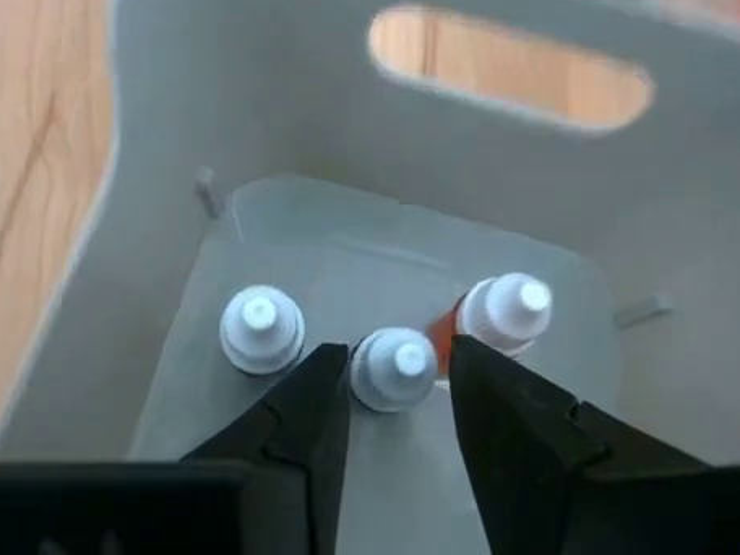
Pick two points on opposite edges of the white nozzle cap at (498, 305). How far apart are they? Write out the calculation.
Physical size ≈ 1.6 cm
Opposite edges: (471, 292), (545, 328)
Size in the image = √((545 - 471)² + (328 - 292)²) = 82 px
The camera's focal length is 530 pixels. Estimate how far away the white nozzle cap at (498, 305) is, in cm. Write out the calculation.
Depth = focal length × physical size / size in the image = 530 × 1.6 / 82 = 10.3 cm
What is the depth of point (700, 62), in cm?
9.0
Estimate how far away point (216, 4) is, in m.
0.10
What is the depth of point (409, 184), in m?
0.14
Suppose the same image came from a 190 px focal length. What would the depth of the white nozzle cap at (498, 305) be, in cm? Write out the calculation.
Depth = focal length × physical size / size in the image = 190 × 1.6 / 82 = 3.7 cm
